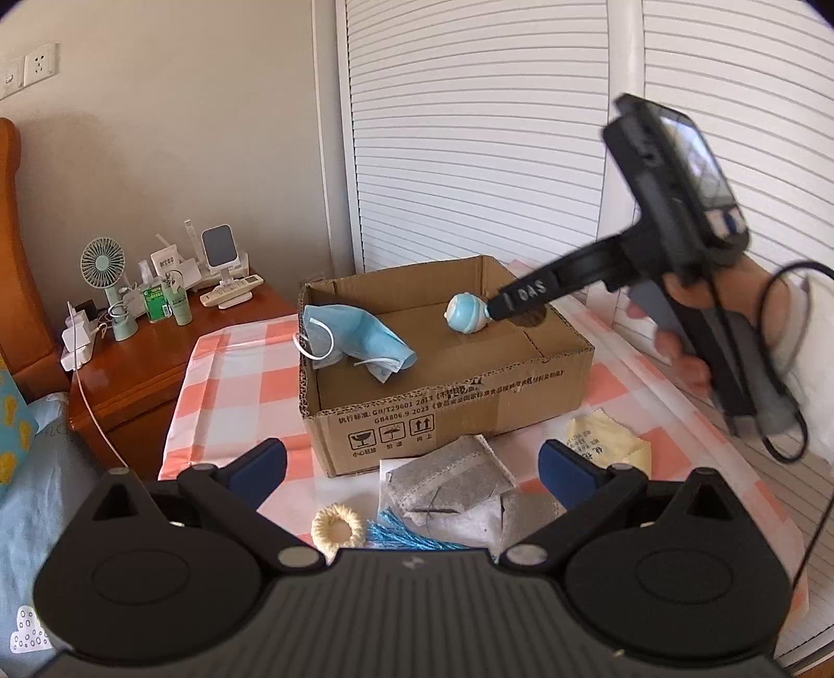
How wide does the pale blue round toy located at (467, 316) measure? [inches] 2.0 inches
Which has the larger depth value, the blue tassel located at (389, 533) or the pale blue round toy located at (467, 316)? the pale blue round toy
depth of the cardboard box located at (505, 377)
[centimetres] 30.6 centimetres
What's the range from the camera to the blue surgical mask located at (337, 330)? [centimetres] 38.3 centimetres
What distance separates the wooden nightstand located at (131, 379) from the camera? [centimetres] 53.6 centimetres
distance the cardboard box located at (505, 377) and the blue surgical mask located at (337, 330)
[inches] 6.8 inches
